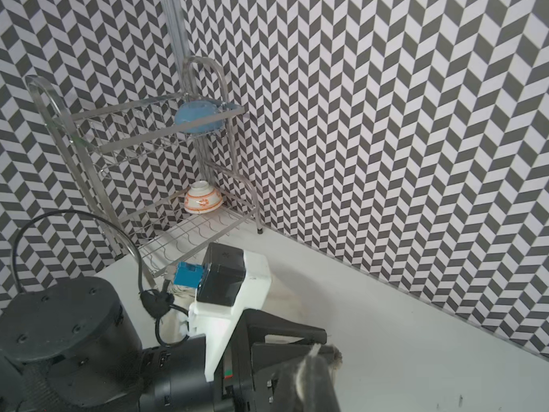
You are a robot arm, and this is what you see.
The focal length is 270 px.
What's the range from the camera to the spot at (197, 177)?

I'd estimate 35.8 inches.

How far is it from the spot at (274, 56) over to the spot at (526, 75)?

About 16.5 inches, straight-line.

Can you tell how far the spot at (526, 75) is from the camera?

Approximately 14.1 inches.

Find the depth of the spot at (281, 126).

Estimated at 25.7 inches.

Estimate depth: the spot at (100, 26).

I'd say 23.5 inches.

Distance between the spot at (149, 411) and the spot at (95, 301) please

Straight line: 3.5 inches.

Could you estimate how far the spot at (149, 411) is from the camera?

I'd estimate 7.6 inches.

